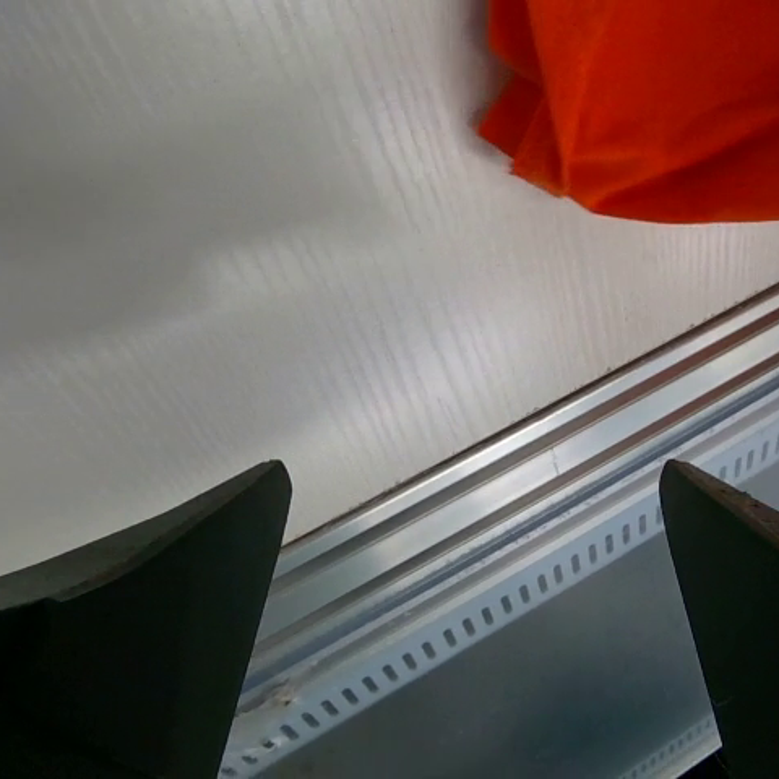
Relative to the end effector, the orange cloth at pixel x=643, y=109 falls on the right.
